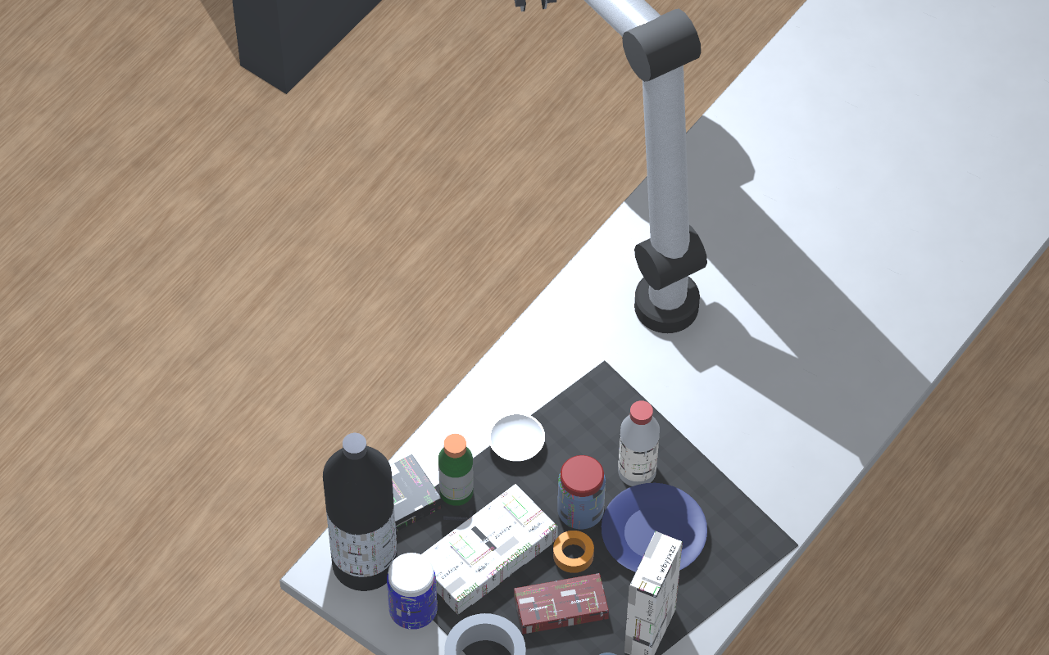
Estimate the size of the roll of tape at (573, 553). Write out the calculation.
Physical size ≈ 5.9 cm
Endpoints: (573, 530), (573, 572)
Size in pixels = 572 − 530 = 42 px
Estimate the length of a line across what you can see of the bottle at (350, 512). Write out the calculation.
Physical size ≈ 8.5 cm
Endpoints: (327, 515), (393, 508)
Size in pixels = √((393 − 327)² + (515 − 508)²) = 66 px
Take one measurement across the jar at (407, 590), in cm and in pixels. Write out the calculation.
Physical size ≈ 6.3 cm
Endpoints: (388, 592), (436, 589)
Size in pixels = √((436 − 388)² + (592 − 589)²) = 48 px
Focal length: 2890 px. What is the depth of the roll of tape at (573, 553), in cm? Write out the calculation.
Depth = focal length × physical size ÷ size in pixels = 2890 × 5.9 ÷ 42 = 406.0 cm
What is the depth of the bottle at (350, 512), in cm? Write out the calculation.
Depth = focal length × physical size ÷ size in pixels = 2890 × 8.5 ÷ 66 = 372.2 cm
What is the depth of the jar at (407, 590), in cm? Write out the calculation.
Depth = focal length × physical size ÷ size in pixels = 2890 × 6.3 ÷ 48 = 379.3 cm
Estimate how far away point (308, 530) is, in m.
4.666
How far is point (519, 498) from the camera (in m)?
3.877
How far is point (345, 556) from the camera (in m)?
3.773
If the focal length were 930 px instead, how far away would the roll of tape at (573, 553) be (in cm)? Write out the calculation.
Depth = focal length × physical size ÷ size in pixels = 930 × 5.9 ÷ 42 = 130.6 cm
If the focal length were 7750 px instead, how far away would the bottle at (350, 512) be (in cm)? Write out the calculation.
Depth = focal length × physical size ÷ size in pixels = 7750 × 8.5 ÷ 66 = 998.1 cm
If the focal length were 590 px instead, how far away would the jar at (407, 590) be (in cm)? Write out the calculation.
Depth = focal length × physical size ÷ size in pixels = 590 × 6.3 ÷ 48 = 77.4 cm
